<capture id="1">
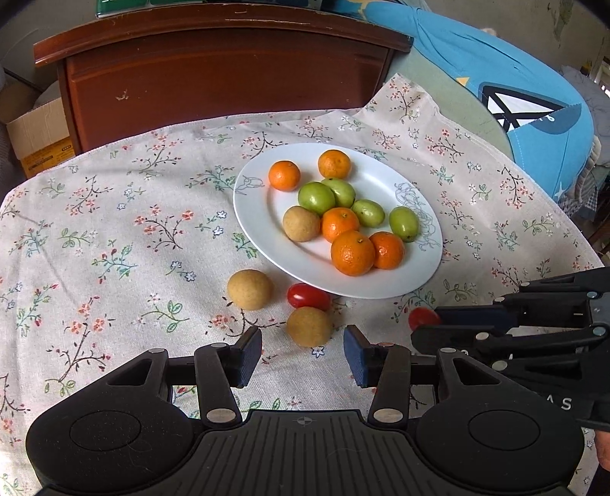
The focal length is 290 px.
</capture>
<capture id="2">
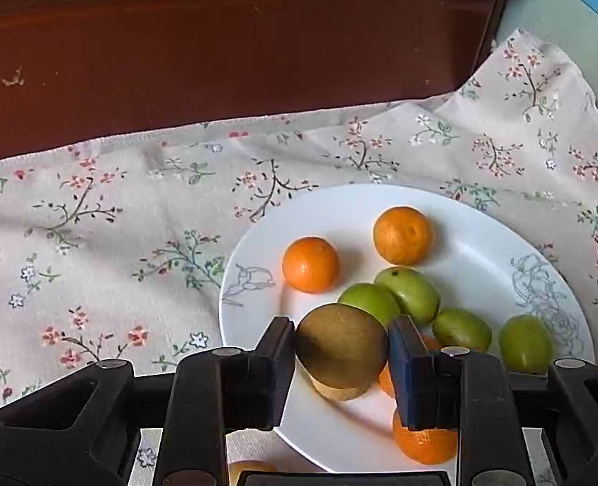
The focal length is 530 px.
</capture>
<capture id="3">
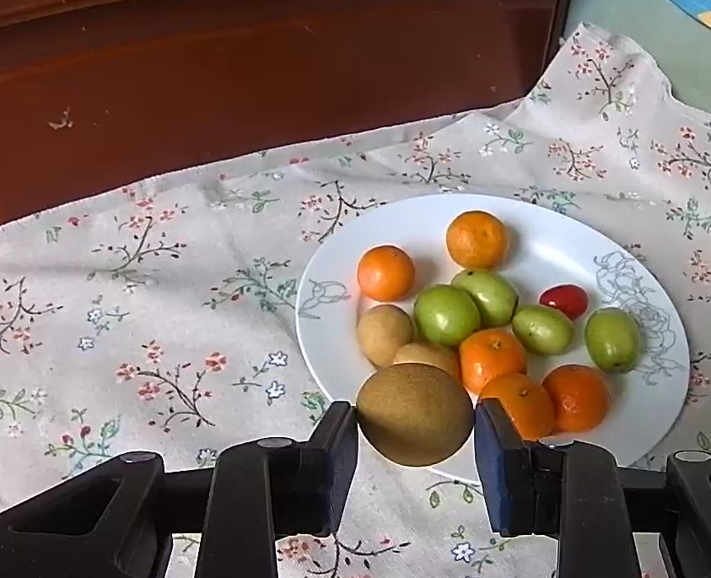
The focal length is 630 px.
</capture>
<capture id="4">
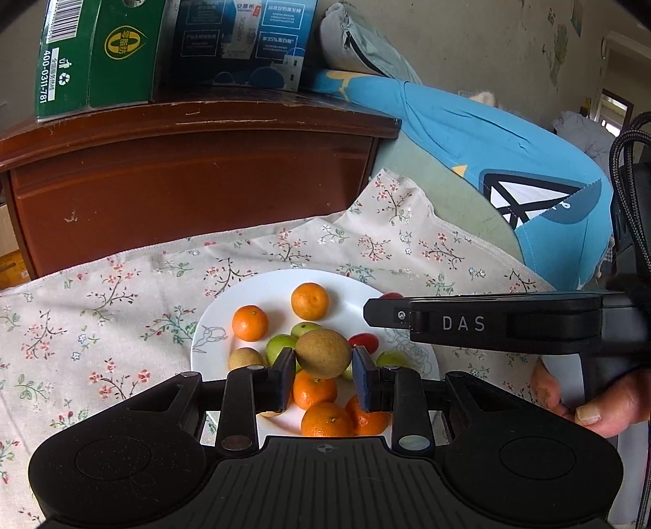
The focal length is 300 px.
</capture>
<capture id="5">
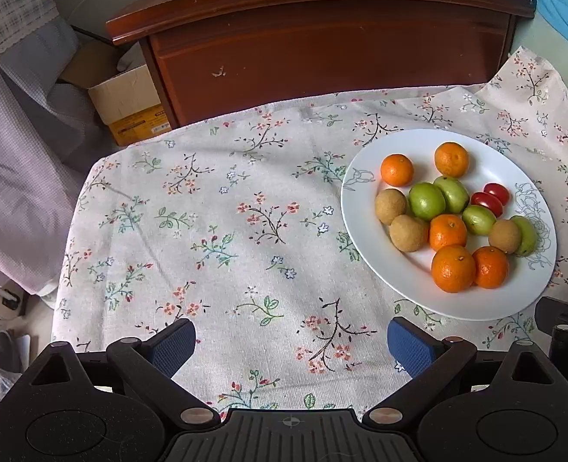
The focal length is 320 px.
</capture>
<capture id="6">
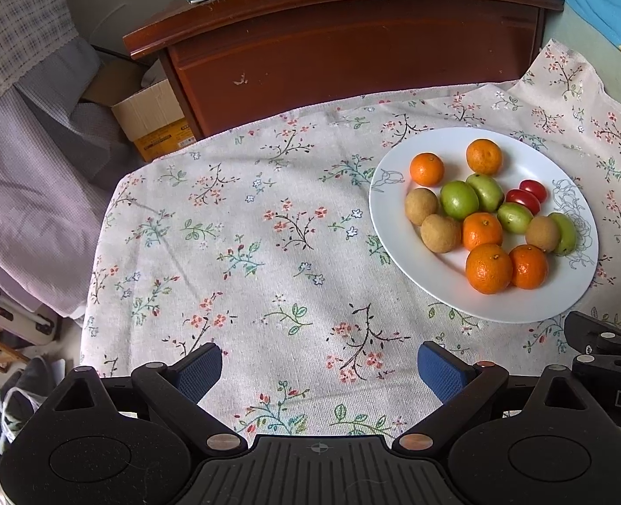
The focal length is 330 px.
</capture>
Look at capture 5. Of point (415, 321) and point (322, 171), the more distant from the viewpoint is point (322, 171).
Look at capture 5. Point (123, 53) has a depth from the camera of 581 millimetres.
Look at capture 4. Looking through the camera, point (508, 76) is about 933 millimetres away.
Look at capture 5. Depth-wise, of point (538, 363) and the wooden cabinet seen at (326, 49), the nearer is point (538, 363).
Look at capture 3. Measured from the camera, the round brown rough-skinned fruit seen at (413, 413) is 144 millimetres away.
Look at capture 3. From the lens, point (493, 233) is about 334 millimetres away.
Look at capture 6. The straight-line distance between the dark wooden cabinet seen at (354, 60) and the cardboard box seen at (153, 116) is 307 millimetres.
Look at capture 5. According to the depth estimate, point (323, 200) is 275 millimetres from the camera.
